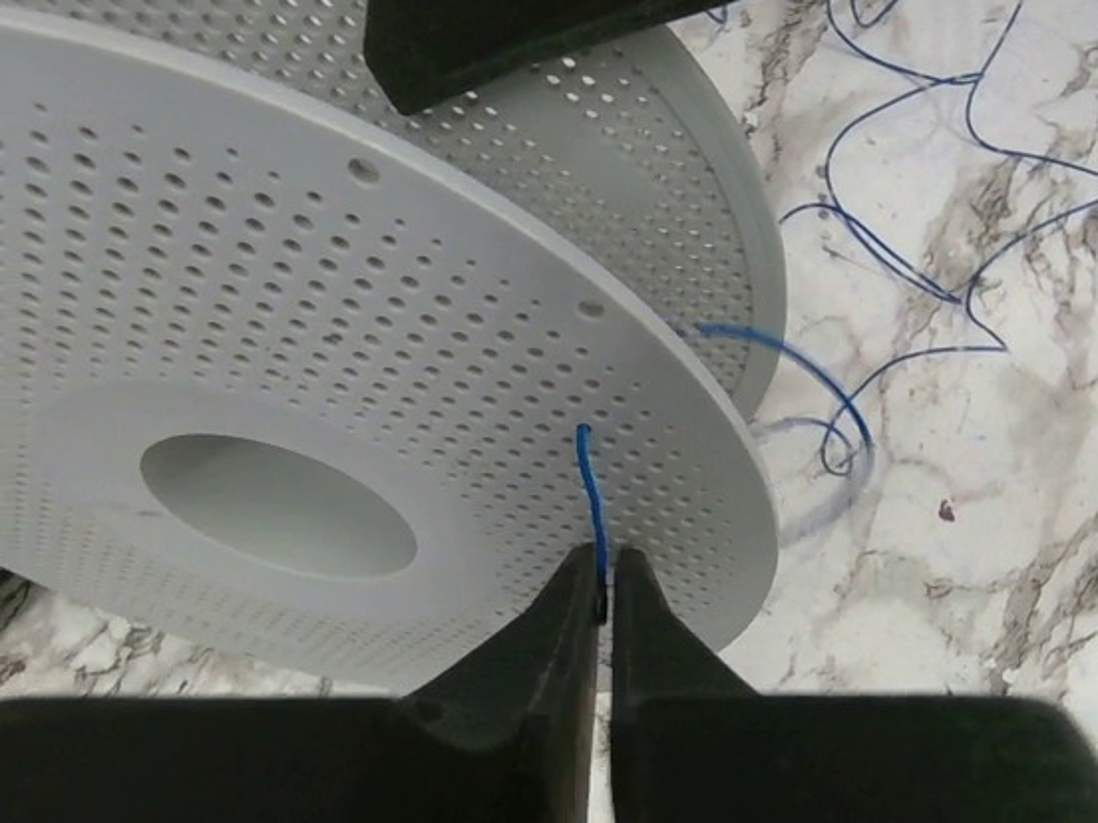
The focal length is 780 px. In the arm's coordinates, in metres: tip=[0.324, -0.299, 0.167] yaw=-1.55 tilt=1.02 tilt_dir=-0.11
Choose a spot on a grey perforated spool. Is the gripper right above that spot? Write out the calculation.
Grey perforated spool: pixel (611, 140)
Going straight down, the gripper lands at: (540, 567)
Error right in the image ~ -0.003 m
Error up in the image ~ 0.077 m
Image right, in the arm's axes = (cos(yaw), sin(yaw)) = (cos(-1.55), sin(-1.55)) = (0.021, -1.000)
Image up, in the arm's axes = (-sin(yaw), cos(yaw)) = (1.000, 0.021)
Move = error right * image right + error up * image up = -0.003 * (0.021, -1.000) + 0.077 * (1.000, 0.021) = (0.077, 0.005) m
Target = tip + move = (0.324, -0.299) + (0.077, 0.005) = (0.401, -0.294) m
Length of the move = sqrt(0.077**2 + 0.005**2) = 0.077 m
Lined up (within 0.02 m)? 0.077 >= 0.02, so no
